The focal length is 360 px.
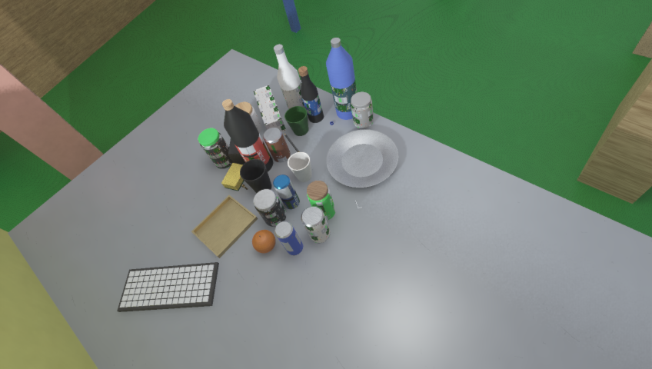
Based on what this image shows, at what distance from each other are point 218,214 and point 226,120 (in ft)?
1.09

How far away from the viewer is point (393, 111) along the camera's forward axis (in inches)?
85.87

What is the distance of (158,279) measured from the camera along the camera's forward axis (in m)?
1.10

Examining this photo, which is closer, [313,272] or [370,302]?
[370,302]

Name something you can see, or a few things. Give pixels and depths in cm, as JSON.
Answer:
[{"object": "plate", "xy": [362, 158], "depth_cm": 122.3}, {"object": "bottle", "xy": [341, 78], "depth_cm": 117.4}, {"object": "can", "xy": [277, 144], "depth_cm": 119.9}]

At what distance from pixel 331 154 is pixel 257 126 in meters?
0.32

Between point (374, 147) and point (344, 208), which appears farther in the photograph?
point (374, 147)

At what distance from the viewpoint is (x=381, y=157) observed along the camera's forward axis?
3.973ft

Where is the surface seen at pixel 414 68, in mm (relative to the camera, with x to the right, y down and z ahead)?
(588, -772, 2355)

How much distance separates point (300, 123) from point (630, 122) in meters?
1.26

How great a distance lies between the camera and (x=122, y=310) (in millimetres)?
1067

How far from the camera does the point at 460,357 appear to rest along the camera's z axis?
859 mm

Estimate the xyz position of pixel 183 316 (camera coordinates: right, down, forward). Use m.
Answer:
(-0.416, 0.385, 1.037)

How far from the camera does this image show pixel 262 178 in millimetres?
1141

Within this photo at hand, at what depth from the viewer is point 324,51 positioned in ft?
8.59

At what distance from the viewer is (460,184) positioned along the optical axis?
3.637ft

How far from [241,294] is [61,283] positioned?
637 millimetres

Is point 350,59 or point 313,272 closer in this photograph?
point 313,272
